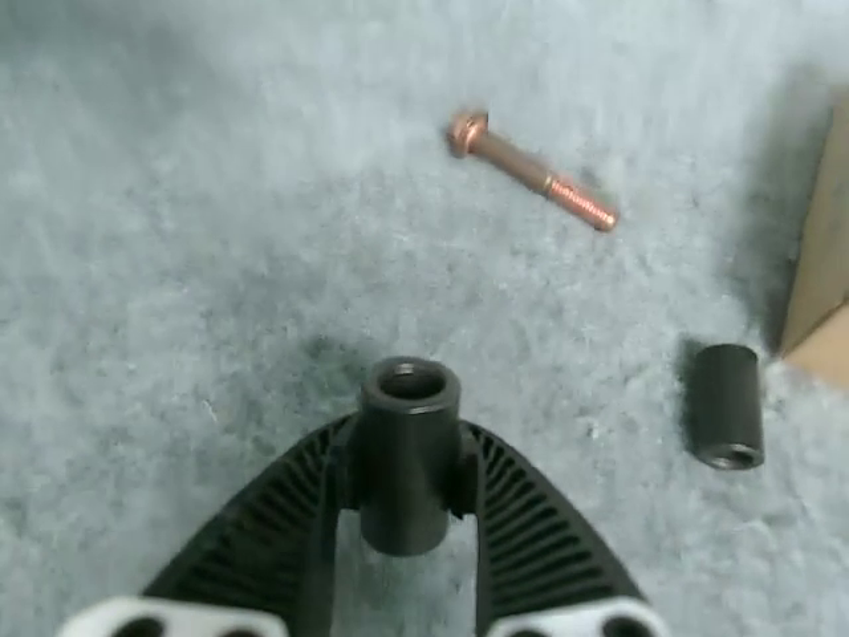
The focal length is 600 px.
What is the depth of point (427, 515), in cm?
11.6
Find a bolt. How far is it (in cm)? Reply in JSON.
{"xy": [470, 136], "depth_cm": 23.2}
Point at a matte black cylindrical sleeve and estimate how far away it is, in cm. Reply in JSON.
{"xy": [723, 424], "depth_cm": 17.1}
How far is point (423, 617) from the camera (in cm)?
14.9
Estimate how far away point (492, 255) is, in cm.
21.5
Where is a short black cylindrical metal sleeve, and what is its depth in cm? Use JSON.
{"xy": [407, 427], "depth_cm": 10.5}
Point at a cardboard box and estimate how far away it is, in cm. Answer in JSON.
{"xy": [815, 341], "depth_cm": 18.2}
